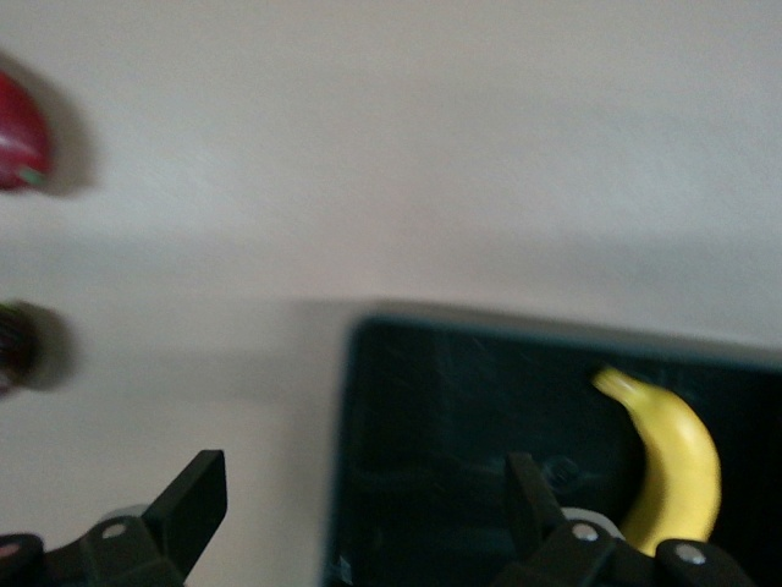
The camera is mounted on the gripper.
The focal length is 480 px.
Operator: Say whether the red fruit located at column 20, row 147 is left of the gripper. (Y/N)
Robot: Y
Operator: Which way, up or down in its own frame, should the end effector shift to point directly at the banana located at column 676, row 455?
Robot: To aim directly at the banana located at column 676, row 455, the end effector must shift, in its own frame, down.
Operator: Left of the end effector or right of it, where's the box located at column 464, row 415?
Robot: In the photo, the box located at column 464, row 415 is found to the right of the gripper.
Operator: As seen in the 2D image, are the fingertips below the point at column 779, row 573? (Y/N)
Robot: N.
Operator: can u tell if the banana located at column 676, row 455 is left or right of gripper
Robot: To reach the banana located at column 676, row 455, the hand has to go right.
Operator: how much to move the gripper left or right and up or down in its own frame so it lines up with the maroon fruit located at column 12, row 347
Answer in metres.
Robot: In the gripper's frame, pointing the fingers straight at the maroon fruit located at column 12, row 347 calls for a shift of 0.228 m left and 0.020 m up.
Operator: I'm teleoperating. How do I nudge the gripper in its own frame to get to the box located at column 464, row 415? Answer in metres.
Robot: In the end effector's own frame, reaching the box located at column 464, row 415 takes a move of 0.060 m right, 0.035 m down and 0.170 m forward.
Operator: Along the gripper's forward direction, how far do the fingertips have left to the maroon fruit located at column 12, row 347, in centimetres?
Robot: The gripper's remaining advance to be level with the maroon fruit located at column 12, row 347 is 13.0 cm.
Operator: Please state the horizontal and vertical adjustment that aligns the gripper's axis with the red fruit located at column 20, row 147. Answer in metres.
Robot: The alignment correction needed for the red fruit located at column 20, row 147 in the gripper's frame is 0.203 m left and 0.139 m up.
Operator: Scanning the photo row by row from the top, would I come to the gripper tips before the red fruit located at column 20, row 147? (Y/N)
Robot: N.
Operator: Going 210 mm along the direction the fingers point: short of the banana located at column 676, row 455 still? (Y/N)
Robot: N
